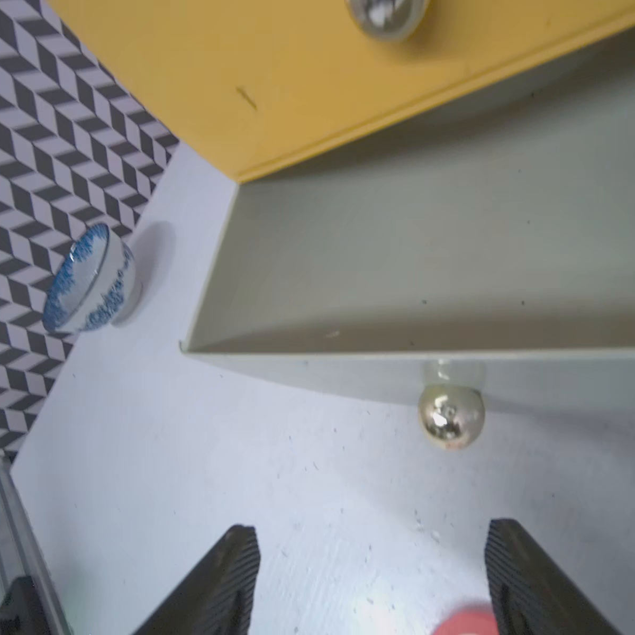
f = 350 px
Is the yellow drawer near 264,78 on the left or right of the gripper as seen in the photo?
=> left
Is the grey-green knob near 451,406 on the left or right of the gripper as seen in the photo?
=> right
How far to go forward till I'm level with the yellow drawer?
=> 0.08 m
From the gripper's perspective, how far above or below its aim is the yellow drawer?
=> 0.11 m up
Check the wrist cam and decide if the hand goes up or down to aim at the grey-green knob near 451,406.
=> up
